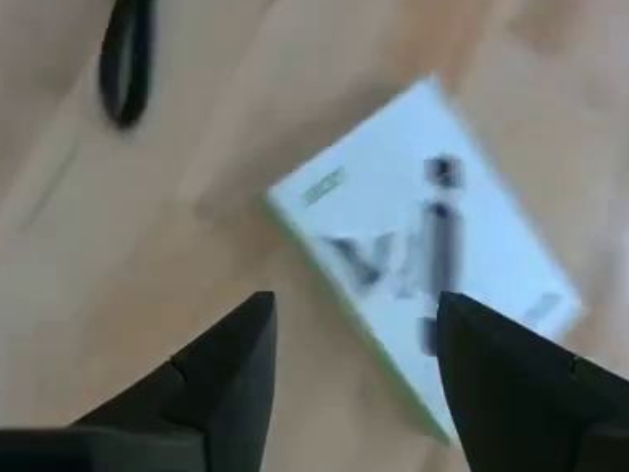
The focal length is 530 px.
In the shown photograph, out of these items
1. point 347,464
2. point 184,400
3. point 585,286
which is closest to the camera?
point 184,400

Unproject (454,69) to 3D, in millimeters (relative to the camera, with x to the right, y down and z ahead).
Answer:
(63, -75, 241)

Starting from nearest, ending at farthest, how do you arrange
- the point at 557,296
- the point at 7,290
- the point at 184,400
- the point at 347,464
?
the point at 184,400, the point at 7,290, the point at 347,464, the point at 557,296

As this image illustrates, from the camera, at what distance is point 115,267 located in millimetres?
184

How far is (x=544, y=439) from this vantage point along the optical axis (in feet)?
0.219

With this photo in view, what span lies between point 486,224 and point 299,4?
0.119 metres

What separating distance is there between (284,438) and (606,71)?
0.238 meters

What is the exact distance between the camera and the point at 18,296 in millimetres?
173

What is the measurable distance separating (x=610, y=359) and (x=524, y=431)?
209 millimetres

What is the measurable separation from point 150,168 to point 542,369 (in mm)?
156

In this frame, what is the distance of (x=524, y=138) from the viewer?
24.9 cm

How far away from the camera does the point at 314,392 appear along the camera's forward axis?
0.200 m

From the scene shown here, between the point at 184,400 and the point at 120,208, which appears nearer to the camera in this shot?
the point at 184,400

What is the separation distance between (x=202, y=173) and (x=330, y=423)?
10.4 cm

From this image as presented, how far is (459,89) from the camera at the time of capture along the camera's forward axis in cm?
24.0

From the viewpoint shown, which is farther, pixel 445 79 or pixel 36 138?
pixel 445 79

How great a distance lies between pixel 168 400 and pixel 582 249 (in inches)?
9.28

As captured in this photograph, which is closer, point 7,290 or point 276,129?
point 7,290

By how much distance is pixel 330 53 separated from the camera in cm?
22.2

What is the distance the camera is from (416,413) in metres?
0.208

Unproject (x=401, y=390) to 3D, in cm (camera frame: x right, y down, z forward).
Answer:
(3.3, 5.8, 20.4)

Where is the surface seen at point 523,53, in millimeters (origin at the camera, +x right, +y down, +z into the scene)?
(100, -88, 255)

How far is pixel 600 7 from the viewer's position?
10.90 inches
